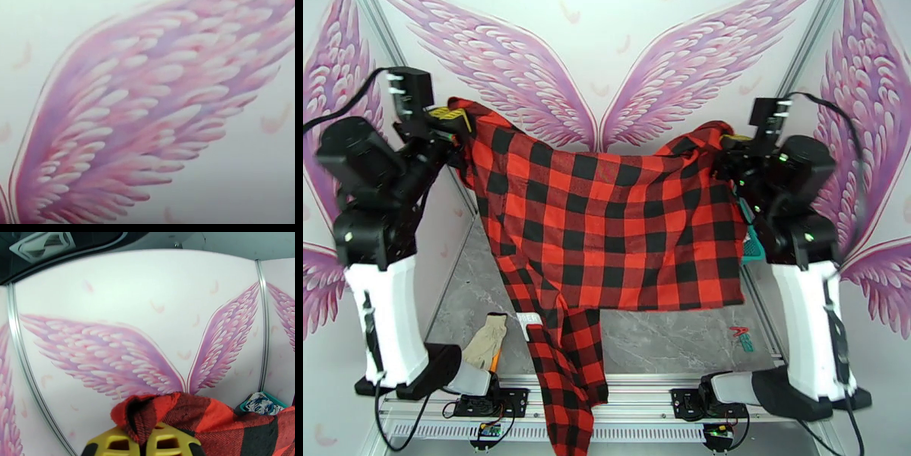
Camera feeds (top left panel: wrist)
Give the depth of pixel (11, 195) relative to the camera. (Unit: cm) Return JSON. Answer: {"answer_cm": 52.9}
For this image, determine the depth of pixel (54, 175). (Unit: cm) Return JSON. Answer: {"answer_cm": 52.0}
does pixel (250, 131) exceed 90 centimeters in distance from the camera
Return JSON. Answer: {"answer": false}
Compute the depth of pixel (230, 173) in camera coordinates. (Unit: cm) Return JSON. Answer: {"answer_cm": 52.2}
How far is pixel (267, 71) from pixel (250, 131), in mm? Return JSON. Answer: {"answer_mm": 105}
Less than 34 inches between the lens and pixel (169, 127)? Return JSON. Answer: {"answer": true}
